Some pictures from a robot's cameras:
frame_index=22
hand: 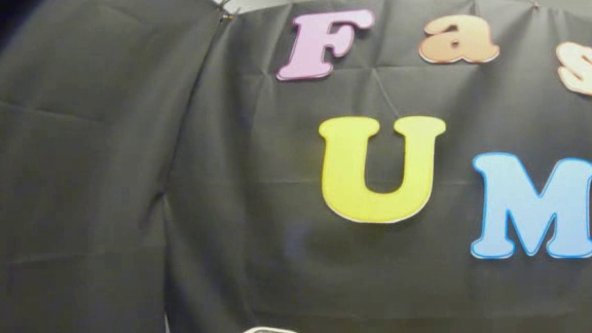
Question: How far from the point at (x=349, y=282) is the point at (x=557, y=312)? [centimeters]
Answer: approx. 60.3 centimeters

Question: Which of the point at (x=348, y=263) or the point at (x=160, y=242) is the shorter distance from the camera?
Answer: the point at (x=348, y=263)

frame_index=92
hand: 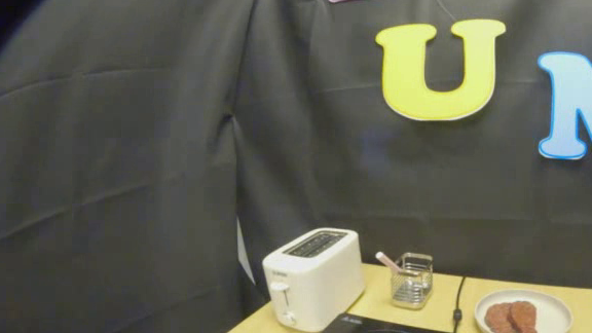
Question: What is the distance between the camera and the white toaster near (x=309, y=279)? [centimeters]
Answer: approx. 59.5 centimeters

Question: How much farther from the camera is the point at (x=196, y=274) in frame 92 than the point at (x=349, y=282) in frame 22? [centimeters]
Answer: 19.5 centimeters

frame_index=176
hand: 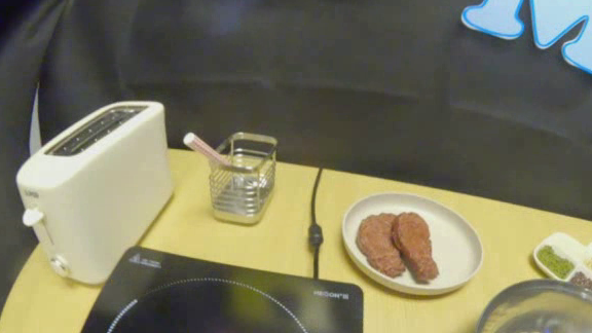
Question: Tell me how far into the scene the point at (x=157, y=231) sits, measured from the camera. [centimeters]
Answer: approx. 46.7 centimeters

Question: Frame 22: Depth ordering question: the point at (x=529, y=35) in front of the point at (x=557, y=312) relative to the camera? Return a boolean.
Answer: false

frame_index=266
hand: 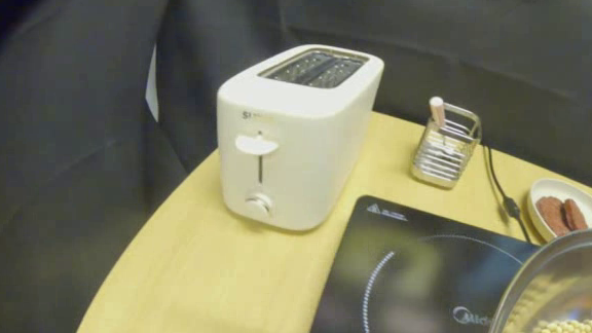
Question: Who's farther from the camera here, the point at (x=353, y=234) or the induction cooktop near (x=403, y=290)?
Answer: the point at (x=353, y=234)

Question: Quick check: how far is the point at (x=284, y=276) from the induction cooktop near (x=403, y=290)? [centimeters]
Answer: approx. 12.6 centimeters

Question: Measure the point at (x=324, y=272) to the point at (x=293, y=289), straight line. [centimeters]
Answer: approx. 4.0 centimeters

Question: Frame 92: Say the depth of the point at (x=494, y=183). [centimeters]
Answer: approx. 70.0 centimeters

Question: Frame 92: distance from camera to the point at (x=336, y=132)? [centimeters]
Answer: approx. 96.2 centimeters

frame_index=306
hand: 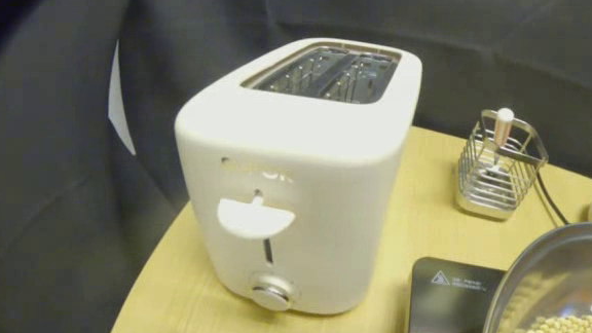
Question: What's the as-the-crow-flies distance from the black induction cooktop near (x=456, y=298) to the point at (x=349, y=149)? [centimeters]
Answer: approx. 14.2 centimeters

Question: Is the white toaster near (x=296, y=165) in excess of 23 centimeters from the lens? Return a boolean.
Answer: false

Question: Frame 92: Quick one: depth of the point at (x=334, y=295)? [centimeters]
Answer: approx. 64.0 centimeters

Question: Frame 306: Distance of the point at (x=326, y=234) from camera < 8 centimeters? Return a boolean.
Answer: false

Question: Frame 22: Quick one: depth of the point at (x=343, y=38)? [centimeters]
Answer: approx. 104.7 centimeters

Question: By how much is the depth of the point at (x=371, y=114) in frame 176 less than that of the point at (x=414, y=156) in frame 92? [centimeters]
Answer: 22.1 centimeters

